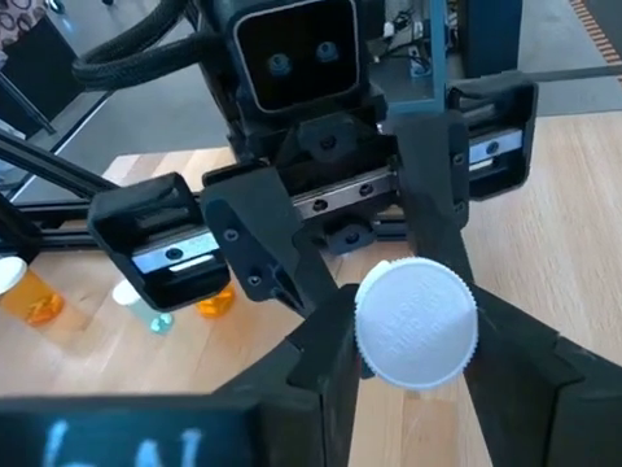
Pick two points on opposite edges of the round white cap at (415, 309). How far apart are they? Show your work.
Physical size ≈ 2.7 cm
Edge pixels: (415, 257), (415, 389)
Apparent size = 389 - 257 = 132 px
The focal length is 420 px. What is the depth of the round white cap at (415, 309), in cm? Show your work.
Depth = focal length · physical size / apparent size = 420 · 2.7 / 132 = 8.6 cm
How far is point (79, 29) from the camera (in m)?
2.611
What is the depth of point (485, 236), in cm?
23.8
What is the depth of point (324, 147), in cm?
17.3
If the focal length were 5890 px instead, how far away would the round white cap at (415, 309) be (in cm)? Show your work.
Depth = focal length · physical size / apparent size = 5890 · 2.7 / 132 = 120.5 cm
